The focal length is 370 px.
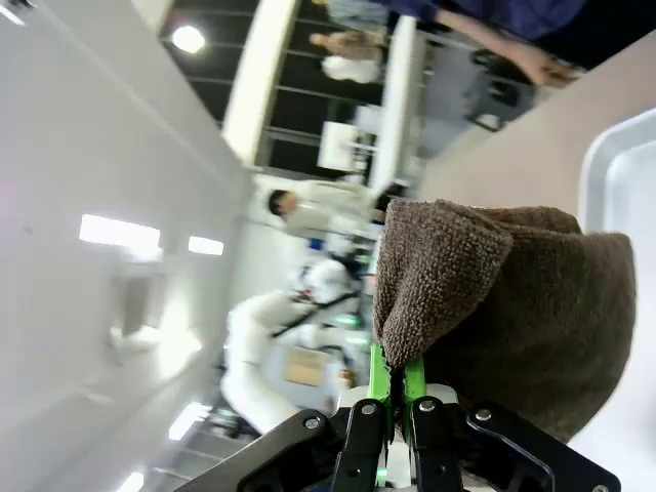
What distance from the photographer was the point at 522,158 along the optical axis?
0.49 m

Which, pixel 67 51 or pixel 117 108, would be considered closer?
pixel 67 51

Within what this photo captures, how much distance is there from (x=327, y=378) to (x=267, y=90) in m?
4.34

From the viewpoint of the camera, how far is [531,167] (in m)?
0.46

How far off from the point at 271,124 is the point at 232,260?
2236 mm

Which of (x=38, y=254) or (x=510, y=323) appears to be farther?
(x=38, y=254)

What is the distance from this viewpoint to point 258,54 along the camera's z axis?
5268 millimetres

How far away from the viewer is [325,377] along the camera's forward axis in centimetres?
317.7

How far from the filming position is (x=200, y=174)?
3936 mm

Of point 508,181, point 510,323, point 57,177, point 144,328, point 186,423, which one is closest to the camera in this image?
point 510,323

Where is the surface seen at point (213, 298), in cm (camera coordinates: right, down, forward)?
(-146.9, 56.6, 489.3)

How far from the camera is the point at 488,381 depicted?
12.3cm

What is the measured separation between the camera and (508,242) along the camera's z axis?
0.336ft

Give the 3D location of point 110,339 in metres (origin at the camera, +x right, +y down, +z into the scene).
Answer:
(-1.617, 0.632, 2.492)

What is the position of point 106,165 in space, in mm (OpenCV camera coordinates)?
(-1458, -616, 2184)

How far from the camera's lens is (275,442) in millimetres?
86

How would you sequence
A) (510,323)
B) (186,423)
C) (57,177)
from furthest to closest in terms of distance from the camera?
(186,423) → (57,177) → (510,323)

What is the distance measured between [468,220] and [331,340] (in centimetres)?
239.0

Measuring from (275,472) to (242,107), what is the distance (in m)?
5.95

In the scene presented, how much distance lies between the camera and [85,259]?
2111 mm

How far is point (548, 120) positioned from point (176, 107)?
10.804 feet

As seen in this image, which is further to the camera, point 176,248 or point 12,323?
point 176,248

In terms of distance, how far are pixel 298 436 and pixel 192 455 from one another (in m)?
4.69
